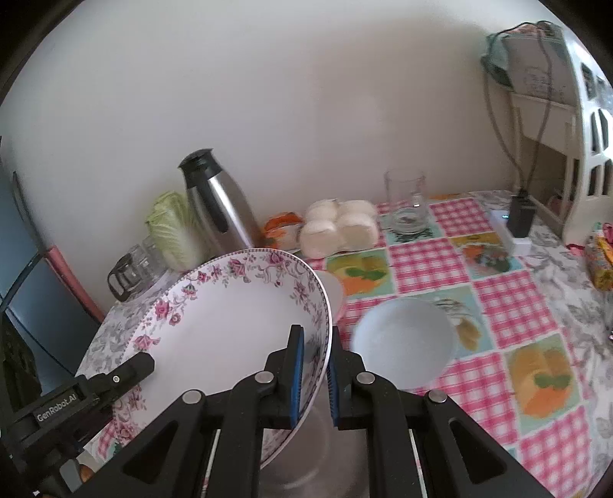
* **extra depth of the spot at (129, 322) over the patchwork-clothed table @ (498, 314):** 9.8 inches
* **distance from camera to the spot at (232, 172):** 22.3 inches
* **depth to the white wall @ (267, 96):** 17.1 inches
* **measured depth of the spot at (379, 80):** 15.2 inches
